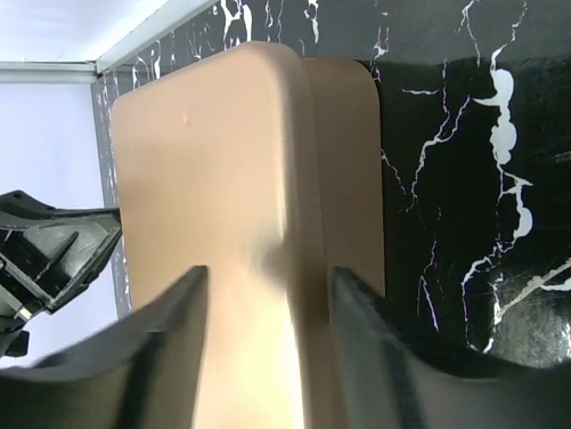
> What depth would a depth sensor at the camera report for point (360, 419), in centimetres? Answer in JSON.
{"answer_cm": 10.5}
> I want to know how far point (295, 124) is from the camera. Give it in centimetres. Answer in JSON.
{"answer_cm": 13.2}
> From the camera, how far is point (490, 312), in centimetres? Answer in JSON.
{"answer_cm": 15.2}
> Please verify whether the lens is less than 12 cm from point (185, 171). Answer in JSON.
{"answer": false}
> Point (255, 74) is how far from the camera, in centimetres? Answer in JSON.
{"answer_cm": 13.7}
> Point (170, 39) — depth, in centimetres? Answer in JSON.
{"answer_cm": 37.3}
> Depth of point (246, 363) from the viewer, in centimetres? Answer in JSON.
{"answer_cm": 17.0}
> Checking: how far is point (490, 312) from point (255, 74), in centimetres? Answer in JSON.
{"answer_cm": 11.0}
